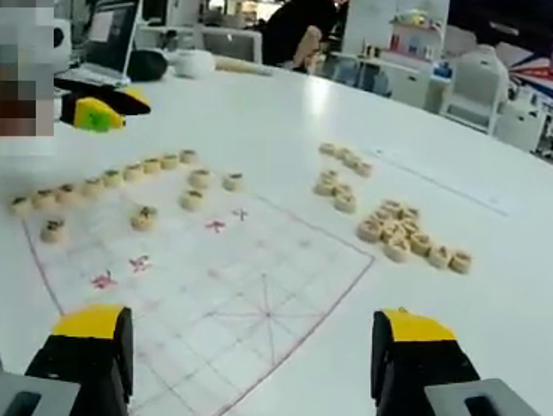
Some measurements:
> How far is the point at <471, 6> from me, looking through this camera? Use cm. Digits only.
364.0
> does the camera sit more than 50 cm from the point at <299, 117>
yes
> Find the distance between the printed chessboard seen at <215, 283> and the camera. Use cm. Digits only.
24.9
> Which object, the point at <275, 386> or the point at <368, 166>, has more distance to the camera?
point at <368, 166>
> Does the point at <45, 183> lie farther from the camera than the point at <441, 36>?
no
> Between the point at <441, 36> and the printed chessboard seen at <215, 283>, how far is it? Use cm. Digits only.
413.2
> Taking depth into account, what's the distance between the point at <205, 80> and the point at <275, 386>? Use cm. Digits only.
93.0
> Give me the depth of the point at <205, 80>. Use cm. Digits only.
91.9
